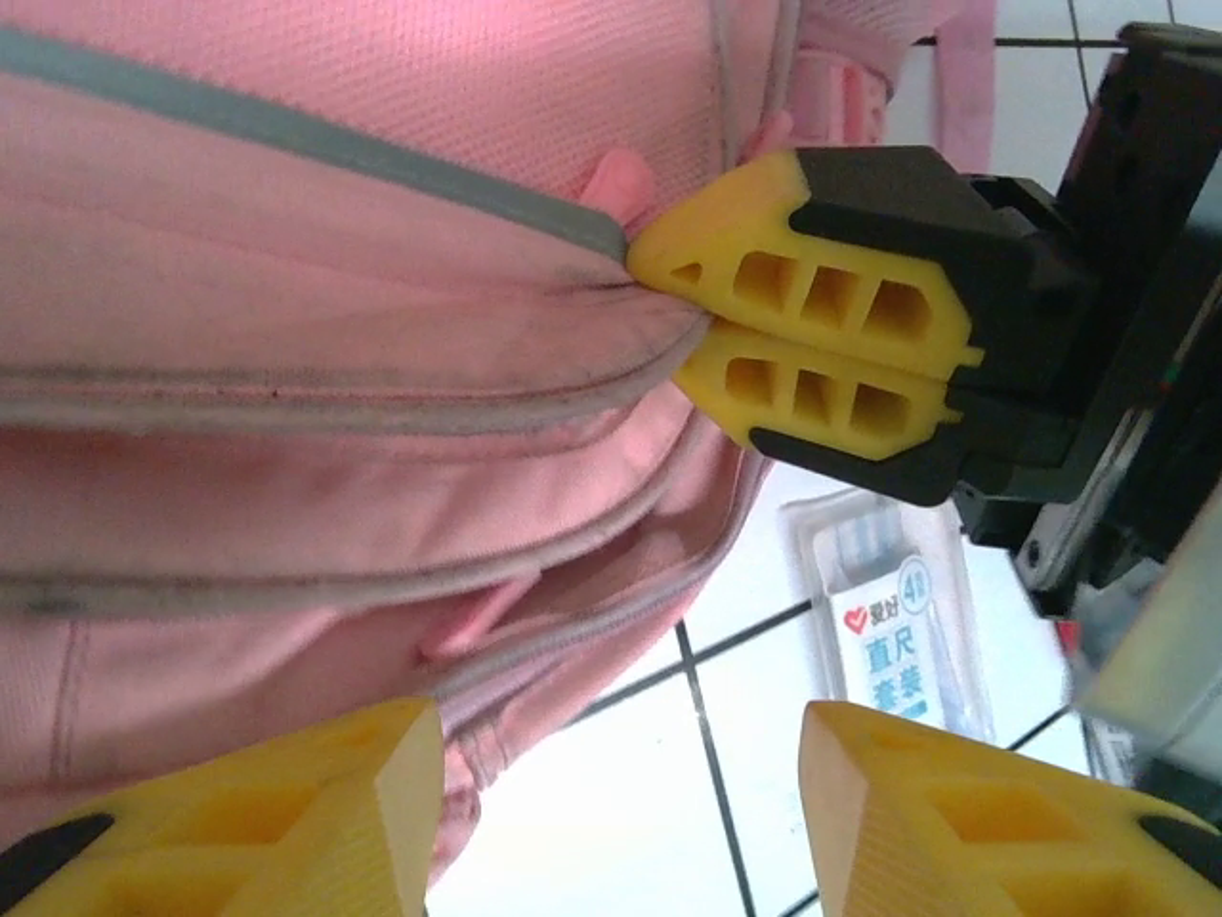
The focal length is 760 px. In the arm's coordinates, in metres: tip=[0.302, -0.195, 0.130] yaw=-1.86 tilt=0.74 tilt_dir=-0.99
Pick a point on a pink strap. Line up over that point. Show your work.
Pink strap: at (965, 37)
Spot straight below the gripper: (451, 657)
Gap right in the picture: about 0.236 m
Gap up in the picture: about 0.234 m
Picture right, in the arm's axes = (cos(yaw), sin(yaw)) = (cos(-1.86), sin(-1.86)) = (-0.285, -0.958)
Picture up, in the arm's axes = (-sin(yaw), cos(yaw)) = (0.958, -0.285)
Move = gap right * picture right + gap up * picture up = 0.236 * (-0.285, -0.958) + 0.234 * (0.958, -0.285) = (0.157, -0.293) m
Target = tip + move = (0.302, -0.195) + (0.157, -0.293) = (0.459, -0.488) m
Distance to move = sqrt(0.157^2 + (-0.293)^2) = 0.332 m
Lined up already (within 0.02 m)? 0.332 >= 0.02, so no
